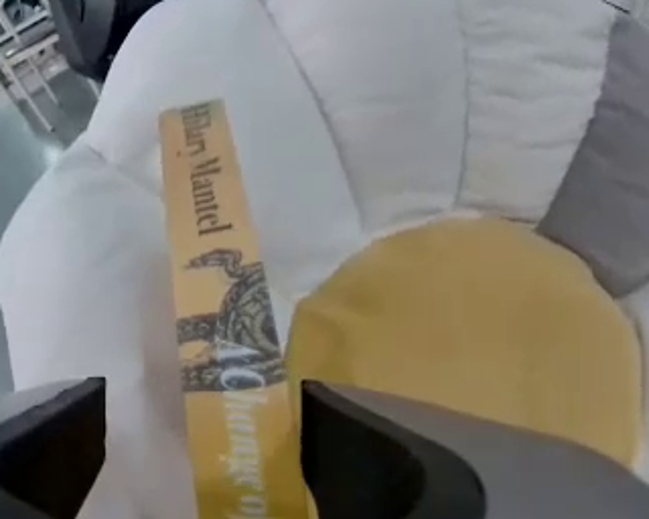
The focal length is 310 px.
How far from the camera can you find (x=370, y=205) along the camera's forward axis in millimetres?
366

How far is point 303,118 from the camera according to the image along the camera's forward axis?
0.29 m

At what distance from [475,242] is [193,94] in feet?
1.12

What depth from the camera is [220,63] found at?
0.24 meters

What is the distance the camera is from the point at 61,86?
129.8 centimetres

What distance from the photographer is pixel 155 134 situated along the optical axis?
230 mm

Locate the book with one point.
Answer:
(222,380)

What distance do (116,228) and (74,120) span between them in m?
1.41

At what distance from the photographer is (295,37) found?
276 millimetres

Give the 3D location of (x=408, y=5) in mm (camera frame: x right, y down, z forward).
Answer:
(107, -250, 272)

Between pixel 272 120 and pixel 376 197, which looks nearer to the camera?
pixel 272 120

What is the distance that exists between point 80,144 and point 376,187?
321mm

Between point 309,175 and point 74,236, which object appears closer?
point 74,236

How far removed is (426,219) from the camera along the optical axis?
1.271 feet

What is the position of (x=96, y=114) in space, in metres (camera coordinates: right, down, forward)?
(-0.216, -0.148, 0.225)

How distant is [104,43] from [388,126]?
45.8cm

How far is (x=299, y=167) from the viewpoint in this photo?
29.8 centimetres

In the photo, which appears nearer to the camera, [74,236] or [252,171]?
[74,236]
